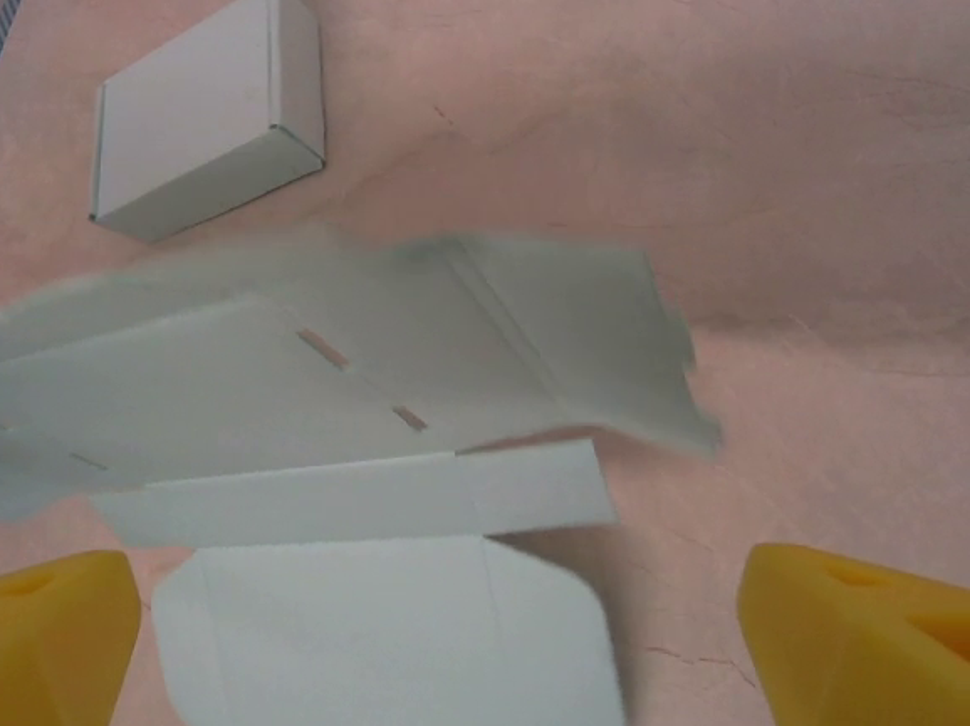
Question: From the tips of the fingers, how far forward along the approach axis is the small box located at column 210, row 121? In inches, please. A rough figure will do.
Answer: approximately 12 inches

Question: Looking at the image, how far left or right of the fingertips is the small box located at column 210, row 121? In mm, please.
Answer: 122 millimeters left

